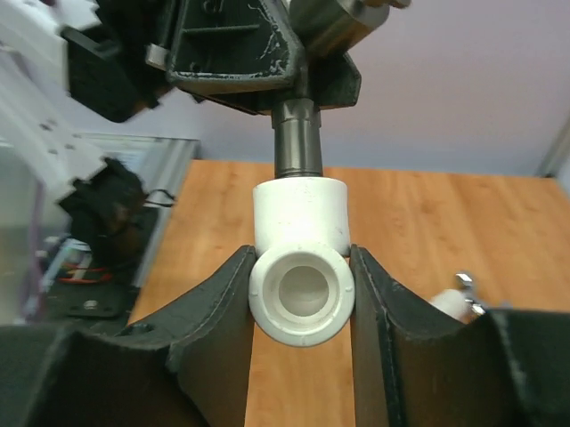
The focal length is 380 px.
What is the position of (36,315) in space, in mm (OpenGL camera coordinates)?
(-303, -124, -477)

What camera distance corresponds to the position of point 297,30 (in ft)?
0.47

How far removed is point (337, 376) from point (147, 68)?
36.8cm

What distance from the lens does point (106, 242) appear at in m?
0.48

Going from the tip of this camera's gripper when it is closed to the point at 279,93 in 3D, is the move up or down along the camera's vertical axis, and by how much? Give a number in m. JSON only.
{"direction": "up", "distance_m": 0.065}

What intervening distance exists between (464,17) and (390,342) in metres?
0.68

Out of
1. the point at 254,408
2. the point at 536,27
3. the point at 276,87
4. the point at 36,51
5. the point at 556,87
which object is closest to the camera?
the point at 276,87

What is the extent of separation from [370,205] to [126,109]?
442mm

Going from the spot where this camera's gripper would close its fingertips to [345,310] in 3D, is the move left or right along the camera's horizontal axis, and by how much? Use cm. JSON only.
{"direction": "right", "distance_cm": 1.8}

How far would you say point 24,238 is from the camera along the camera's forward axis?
1.868 ft

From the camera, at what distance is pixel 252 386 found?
425 millimetres

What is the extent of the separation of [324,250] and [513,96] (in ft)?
2.35

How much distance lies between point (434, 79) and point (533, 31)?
6.51 inches

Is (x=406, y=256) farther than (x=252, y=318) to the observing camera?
Yes

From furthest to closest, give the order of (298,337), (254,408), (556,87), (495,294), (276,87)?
(556,87), (495,294), (254,408), (276,87), (298,337)

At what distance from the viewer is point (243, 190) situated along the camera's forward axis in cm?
66.7

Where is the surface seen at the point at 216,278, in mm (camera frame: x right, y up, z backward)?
(-19, -19, -110)

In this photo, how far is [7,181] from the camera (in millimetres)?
664

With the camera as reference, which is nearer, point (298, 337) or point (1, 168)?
point (298, 337)

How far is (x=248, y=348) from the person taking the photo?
12.0 centimetres

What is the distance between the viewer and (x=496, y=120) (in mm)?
703

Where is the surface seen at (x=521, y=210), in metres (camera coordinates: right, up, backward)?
(0.417, 0.005, -0.649)

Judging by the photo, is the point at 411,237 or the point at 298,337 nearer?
the point at 298,337

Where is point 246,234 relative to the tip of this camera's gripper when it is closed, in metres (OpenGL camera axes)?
(-0.060, -0.015, -0.445)

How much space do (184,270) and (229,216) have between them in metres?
0.12

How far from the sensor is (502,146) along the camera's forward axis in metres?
0.74

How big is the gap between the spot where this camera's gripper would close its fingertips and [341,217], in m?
0.03
